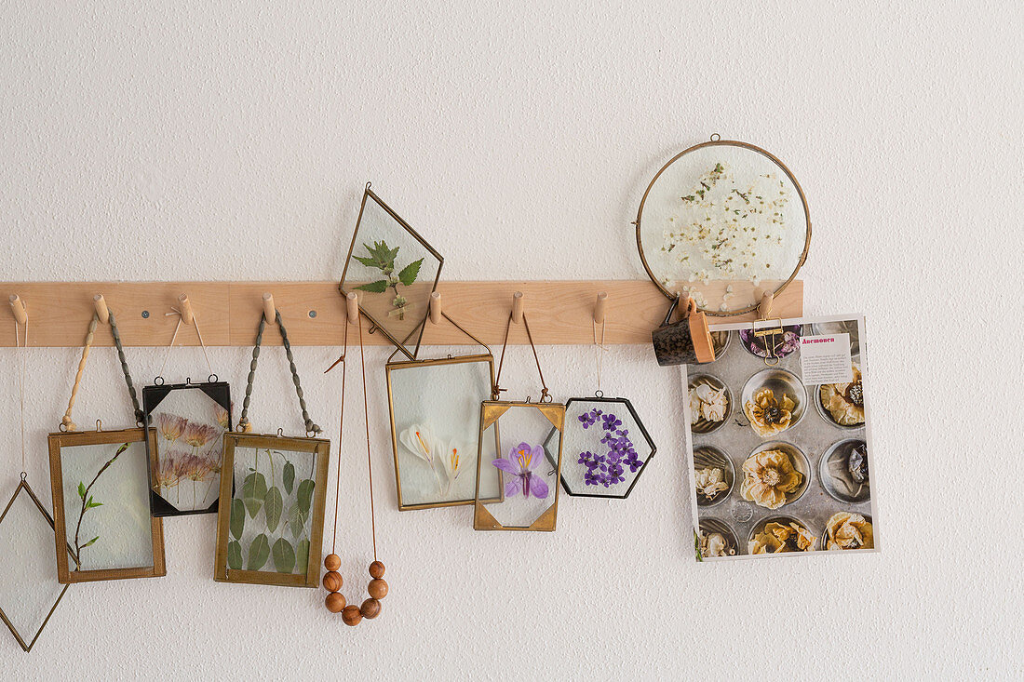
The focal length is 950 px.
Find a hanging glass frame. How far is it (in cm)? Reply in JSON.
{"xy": [724, 225], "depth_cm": 114.1}
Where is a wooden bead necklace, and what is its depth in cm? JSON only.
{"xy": [333, 558], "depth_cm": 113.7}
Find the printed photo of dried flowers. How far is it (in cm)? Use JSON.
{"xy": [779, 449], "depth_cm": 117.2}
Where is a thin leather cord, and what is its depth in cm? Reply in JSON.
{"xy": [368, 440], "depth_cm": 115.7}
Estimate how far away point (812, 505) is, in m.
1.17
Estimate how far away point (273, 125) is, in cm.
114.0
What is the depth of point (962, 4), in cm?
117.5
